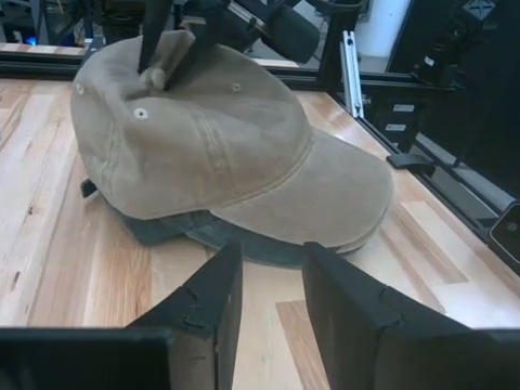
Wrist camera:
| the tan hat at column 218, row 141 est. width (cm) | 13.4 |
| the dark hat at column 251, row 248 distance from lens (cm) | 28.3 |
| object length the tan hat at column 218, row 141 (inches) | 10.4 |
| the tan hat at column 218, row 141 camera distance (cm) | 23.3 |
